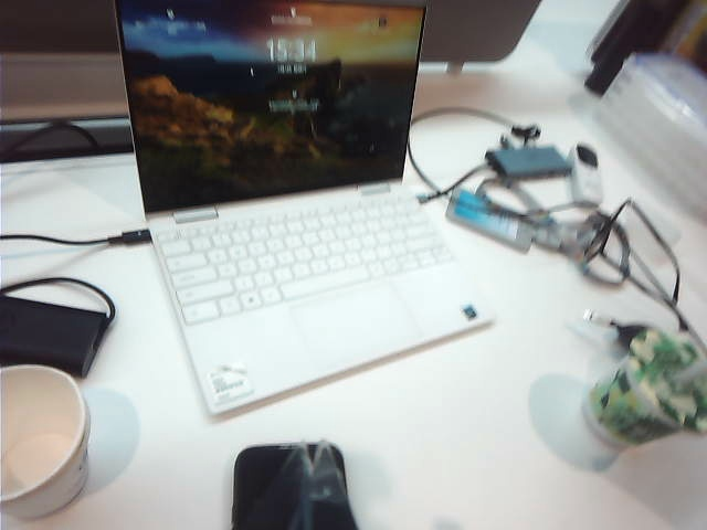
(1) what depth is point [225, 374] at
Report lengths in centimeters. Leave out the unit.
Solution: 40.2
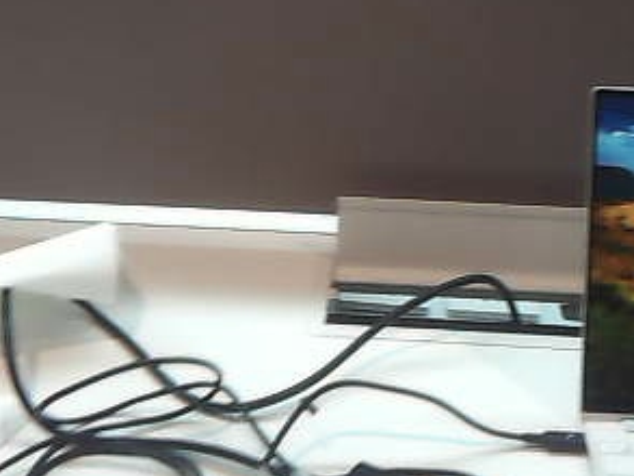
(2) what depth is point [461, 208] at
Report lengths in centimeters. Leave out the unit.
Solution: 74.9
